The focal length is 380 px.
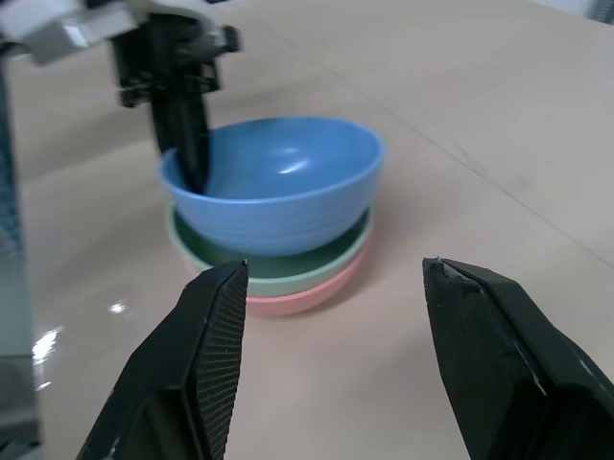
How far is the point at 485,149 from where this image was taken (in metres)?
0.37

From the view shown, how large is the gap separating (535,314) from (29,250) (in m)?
0.39

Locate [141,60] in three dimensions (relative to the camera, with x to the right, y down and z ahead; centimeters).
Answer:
(-8.7, -9.2, 20.8)

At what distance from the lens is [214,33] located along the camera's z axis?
225mm

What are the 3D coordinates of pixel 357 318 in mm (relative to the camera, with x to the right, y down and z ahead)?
(41, 64, 262)

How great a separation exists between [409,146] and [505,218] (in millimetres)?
119

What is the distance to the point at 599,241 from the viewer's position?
29.1 centimetres

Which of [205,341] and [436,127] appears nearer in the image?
[205,341]

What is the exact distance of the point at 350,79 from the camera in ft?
1.54

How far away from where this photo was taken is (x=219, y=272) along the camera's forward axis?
85 mm

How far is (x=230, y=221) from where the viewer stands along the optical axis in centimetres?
19.6

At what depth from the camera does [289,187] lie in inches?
10.96

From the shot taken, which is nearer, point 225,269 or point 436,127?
point 225,269

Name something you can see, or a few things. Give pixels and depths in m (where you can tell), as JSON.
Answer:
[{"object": "green bowl", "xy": [289, 261]}, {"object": "pink bowl", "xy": [307, 296], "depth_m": 0.223}]

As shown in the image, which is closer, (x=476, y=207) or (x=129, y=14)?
(x=129, y=14)

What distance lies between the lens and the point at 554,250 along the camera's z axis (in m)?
0.29

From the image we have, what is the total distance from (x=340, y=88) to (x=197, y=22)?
0.889ft

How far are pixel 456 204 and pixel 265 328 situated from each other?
195 millimetres
